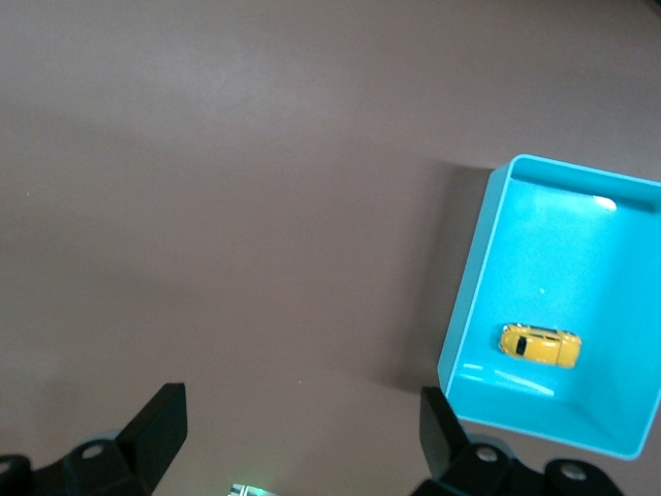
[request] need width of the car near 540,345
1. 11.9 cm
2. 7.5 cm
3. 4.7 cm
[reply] 3
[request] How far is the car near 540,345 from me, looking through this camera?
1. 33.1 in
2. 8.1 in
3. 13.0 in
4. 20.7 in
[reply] 4
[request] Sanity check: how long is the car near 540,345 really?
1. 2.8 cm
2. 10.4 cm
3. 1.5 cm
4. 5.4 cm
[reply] 2
